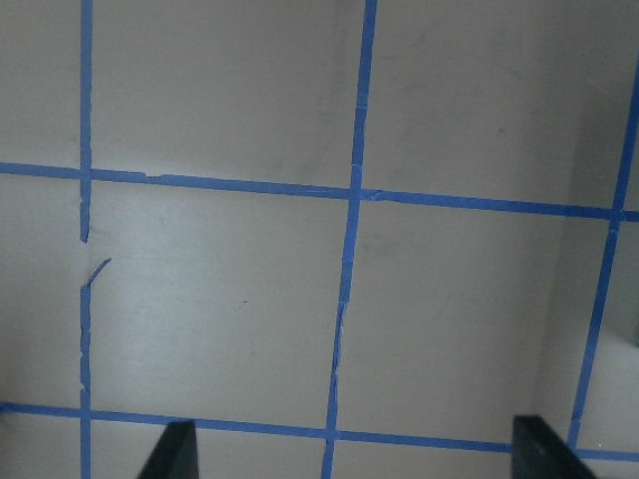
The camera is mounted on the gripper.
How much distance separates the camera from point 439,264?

48.3 centimeters

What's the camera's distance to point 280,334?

49.8 centimeters

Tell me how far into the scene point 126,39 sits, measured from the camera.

45.0 centimeters

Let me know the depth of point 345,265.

48.5 centimeters

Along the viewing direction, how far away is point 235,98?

45.8 centimeters

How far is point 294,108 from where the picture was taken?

45.9 centimeters

